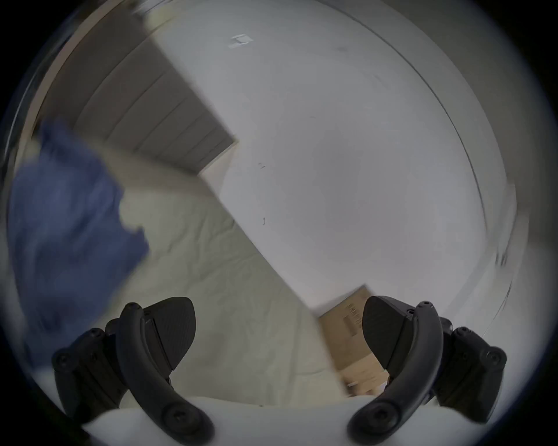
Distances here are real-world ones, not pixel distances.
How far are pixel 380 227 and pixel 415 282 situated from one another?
2.532 ft

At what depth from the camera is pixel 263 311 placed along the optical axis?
0.641 metres

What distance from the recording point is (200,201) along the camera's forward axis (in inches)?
32.63

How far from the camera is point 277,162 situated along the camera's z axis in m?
1.122

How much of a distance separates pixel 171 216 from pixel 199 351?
1.480 feet

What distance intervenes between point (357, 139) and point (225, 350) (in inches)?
56.78

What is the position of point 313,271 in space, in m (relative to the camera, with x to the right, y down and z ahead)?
(0.258, 0.362, 1.207)

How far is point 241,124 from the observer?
3.577 feet

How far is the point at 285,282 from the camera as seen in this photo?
46.96 inches

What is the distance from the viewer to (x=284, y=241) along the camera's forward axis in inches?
46.61

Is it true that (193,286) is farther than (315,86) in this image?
No

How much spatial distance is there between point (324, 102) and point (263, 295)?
140.7 centimetres

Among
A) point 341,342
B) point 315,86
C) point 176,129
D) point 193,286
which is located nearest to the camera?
point 193,286

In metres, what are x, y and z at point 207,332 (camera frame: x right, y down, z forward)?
(-0.181, 0.275, 0.334)

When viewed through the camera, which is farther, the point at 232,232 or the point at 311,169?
the point at 311,169

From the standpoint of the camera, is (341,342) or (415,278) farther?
(415,278)

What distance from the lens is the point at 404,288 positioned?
121.2cm

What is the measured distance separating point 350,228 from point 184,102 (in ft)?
4.102

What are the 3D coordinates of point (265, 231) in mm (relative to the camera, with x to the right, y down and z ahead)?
(-98, 56, 1179)

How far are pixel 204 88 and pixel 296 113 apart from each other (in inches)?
34.41

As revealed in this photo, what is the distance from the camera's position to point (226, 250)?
74.6 cm

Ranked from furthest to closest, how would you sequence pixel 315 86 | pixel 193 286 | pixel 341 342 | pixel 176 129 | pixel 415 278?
pixel 415 278
pixel 315 86
pixel 341 342
pixel 176 129
pixel 193 286

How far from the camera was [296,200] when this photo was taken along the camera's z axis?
1.150 meters
